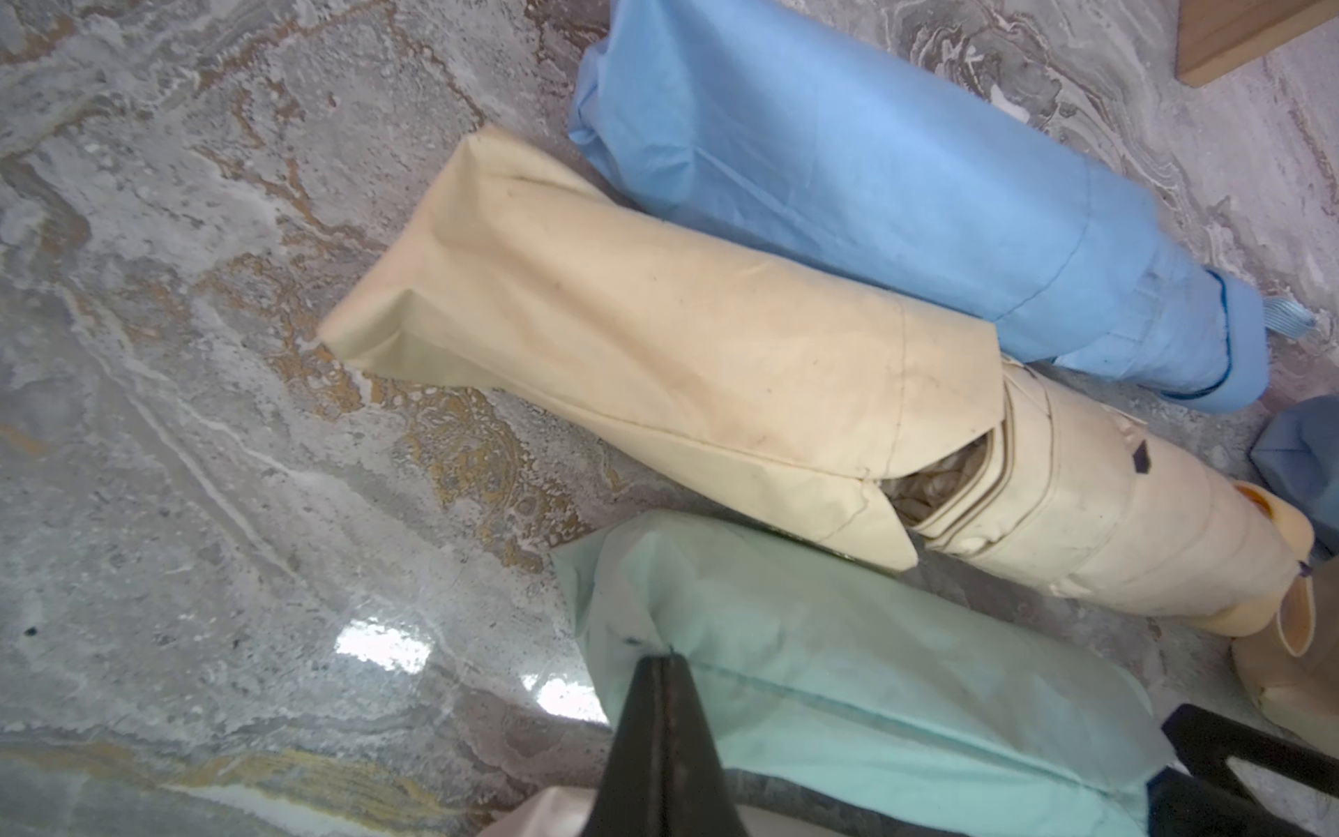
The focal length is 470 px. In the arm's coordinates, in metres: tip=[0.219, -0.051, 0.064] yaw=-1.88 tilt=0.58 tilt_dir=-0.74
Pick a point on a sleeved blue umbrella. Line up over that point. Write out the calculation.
Sleeved blue umbrella: at (769, 132)
Spot straight below the gripper: (619, 591)
Error right in the image ~ 0.030 m
Error up in the image ~ 0.116 m
Image right, in the arm's axes = (cos(yaw), sin(yaw)) = (cos(-1.88), sin(-1.88)) = (-0.304, -0.953)
Image up, in the arm's axes = (-sin(yaw), cos(yaw)) = (0.953, -0.304)
Move = error right * image right + error up * image up = 0.030 * (-0.304, -0.953) + 0.116 * (0.953, -0.304) = (0.101, -0.064) m
Target = tip + move = (0.219, -0.051) + (0.101, -0.064) = (0.320, -0.115) m
Distance to move = sqrt(0.101**2 + (-0.064)**2) = 0.120 m
Already lined up (within 0.02 m)? 0.120 >= 0.02, so no
